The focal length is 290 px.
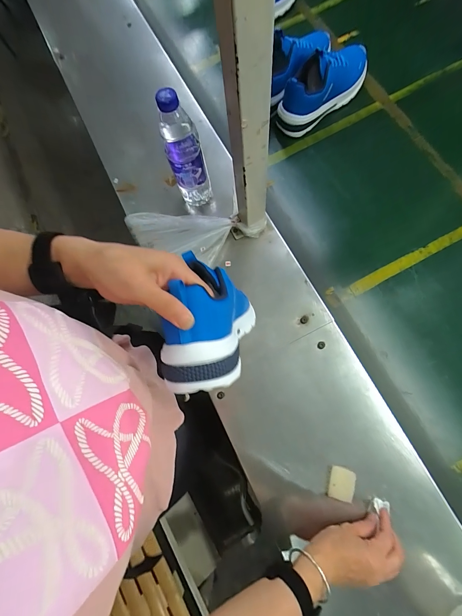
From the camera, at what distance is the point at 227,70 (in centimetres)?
31.1

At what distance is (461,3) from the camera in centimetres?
84.8

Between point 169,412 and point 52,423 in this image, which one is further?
point 169,412

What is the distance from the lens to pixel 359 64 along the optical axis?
677mm

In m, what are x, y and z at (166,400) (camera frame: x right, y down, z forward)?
(-0.084, 0.121, 0.373)

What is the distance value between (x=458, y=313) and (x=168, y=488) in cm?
58.9

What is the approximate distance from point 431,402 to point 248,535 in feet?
2.792

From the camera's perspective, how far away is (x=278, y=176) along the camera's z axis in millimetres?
651

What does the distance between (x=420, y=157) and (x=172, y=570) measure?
1010mm

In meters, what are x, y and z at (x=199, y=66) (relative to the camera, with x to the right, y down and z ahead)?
(-0.083, -0.634, 0.754)

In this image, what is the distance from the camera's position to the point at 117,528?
198 mm

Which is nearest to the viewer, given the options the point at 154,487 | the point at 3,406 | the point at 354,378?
the point at 3,406

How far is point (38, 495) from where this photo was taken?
0.568 ft

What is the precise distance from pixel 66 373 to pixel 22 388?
3.2 centimetres

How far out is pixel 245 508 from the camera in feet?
3.492

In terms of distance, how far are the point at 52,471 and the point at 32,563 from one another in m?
0.045

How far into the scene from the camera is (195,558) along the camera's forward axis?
2.813ft

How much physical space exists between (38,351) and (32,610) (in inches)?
5.63

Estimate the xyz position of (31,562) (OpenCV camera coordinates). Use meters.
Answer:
(-0.108, 0.138, 0.156)

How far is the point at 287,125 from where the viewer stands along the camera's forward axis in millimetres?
671

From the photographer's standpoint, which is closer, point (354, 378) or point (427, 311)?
point (354, 378)

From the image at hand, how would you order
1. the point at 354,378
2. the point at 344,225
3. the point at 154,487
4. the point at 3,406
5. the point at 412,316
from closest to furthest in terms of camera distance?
the point at 3,406 → the point at 154,487 → the point at 354,378 → the point at 412,316 → the point at 344,225

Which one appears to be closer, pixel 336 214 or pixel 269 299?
pixel 269 299
